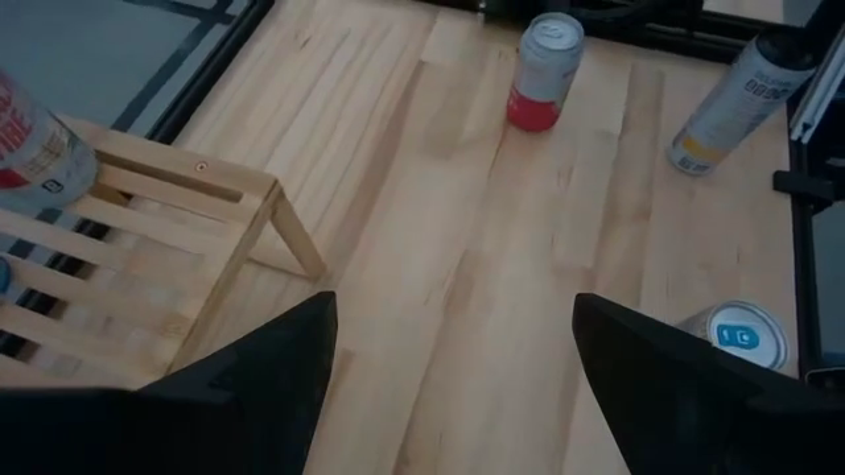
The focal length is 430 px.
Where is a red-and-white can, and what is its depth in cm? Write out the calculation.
Position in the image: (552, 38)
Edge pixels: (518, 65), (573, 79)
Size in pixels = sqrt((573 - 518)^2 + (79 - 65)^2) = 57 px
Real size ≈ 6.0 cm
Depth = focal length * real size / size in pixels = 430 * 6.0 / 57 = 45.3 cm
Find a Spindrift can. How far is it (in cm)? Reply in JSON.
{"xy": [770, 71], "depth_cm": 37.1}
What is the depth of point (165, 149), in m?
0.314
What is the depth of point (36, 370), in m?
0.244
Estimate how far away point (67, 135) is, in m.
0.280
